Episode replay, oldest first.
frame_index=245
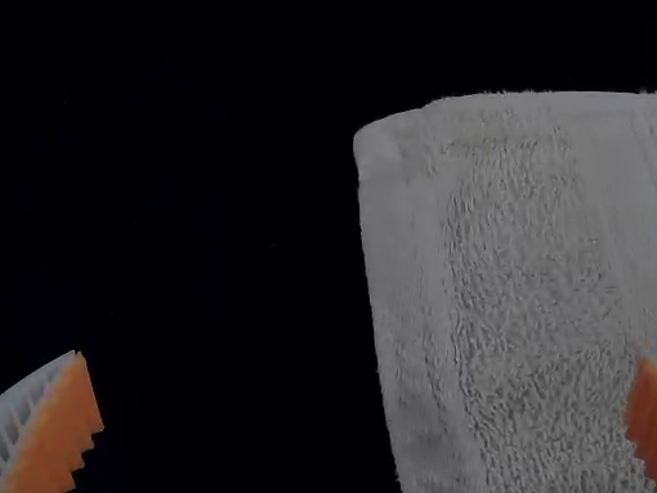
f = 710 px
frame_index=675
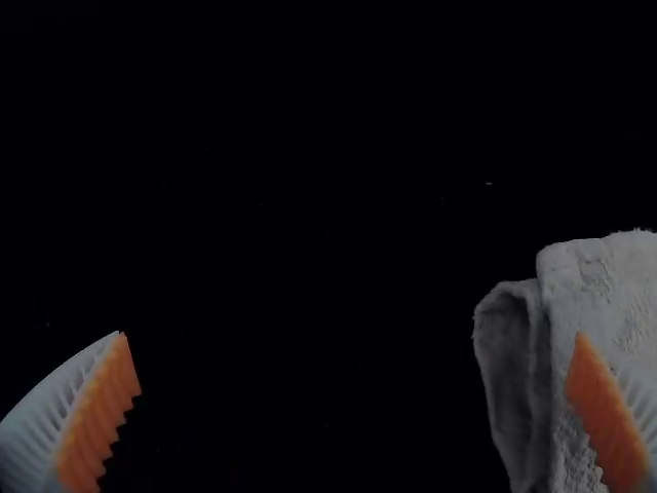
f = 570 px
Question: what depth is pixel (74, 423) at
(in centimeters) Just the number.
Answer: 8.8

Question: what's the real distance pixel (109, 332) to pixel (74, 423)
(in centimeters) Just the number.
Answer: 9.2

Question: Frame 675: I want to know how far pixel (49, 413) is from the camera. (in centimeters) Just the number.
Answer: 8.9

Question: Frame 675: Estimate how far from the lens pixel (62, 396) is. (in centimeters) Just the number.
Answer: 9.4

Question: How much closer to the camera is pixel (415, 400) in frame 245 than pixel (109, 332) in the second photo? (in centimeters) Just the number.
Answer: 2.3

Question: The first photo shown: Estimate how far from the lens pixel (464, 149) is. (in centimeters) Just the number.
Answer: 17.6

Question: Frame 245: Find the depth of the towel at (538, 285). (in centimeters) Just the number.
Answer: 16.2

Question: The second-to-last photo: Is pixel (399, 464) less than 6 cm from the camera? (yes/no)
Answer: No.

